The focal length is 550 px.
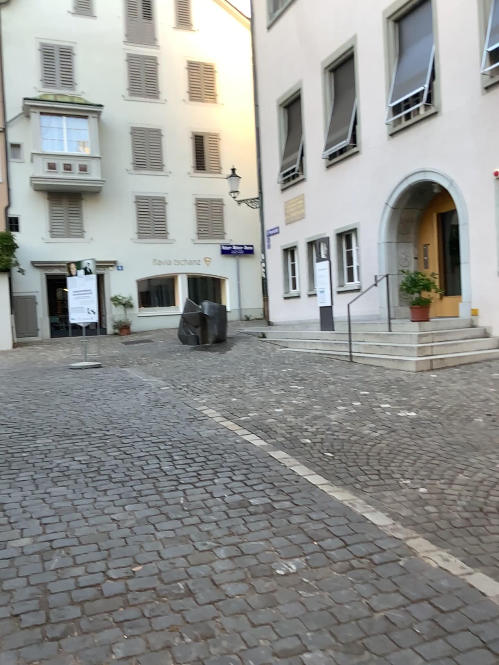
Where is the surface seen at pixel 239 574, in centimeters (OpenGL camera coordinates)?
(-5, -124, -276)

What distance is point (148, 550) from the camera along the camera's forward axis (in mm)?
2998

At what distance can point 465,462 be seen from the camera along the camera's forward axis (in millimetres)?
4324

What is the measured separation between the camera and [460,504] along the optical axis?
3.63 m

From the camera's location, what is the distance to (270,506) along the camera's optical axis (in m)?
3.62

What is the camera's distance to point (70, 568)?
282 centimetres

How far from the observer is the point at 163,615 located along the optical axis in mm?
2410

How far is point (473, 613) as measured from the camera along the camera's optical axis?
2453 mm

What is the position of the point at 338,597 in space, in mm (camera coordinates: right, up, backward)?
(416, -1265, -2566)

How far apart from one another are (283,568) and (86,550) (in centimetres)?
108

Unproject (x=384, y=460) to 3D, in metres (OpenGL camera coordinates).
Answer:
(1.11, -1.09, -4.48)

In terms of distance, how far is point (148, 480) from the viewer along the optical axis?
161 inches

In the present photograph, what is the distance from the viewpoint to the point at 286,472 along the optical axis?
14.2ft

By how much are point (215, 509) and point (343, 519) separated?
2.66 ft
